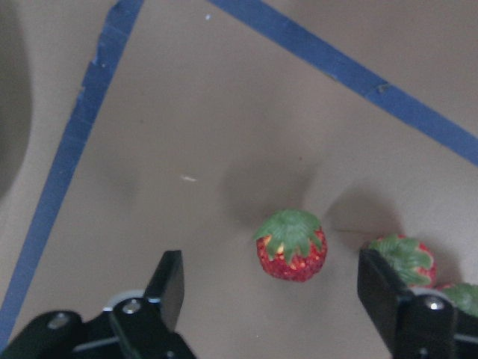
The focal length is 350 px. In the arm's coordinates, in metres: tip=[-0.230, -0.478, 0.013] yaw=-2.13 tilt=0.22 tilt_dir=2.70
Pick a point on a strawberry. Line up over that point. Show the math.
Strawberry: at (291, 243)
Where the gripper would land: (270, 263)
Offset right in the image ≈ 0.009 m
Offset up in the image ≈ 0.016 m
Image right, in the arm's axes = (cos(yaw), sin(yaw)) = (cos(-2.13), sin(-2.13)) = (-0.531, -0.848)
Image up, in the arm's axes = (-sin(yaw), cos(yaw)) = (0.848, -0.531)
Move = offset right × image right + offset up × image up = 0.009 × (-0.531, -0.848) + 0.016 × (0.848, -0.531) = (0.009, -0.016) m
Target = tip + move = (-0.230, -0.478) + (0.009, -0.016) = (-0.221, -0.494) m
Length of the move = √(0.009² + (-0.016)²) = 0.018 m
Lined up already (within 0.02 m)? 0.018 < 0.02, so yes
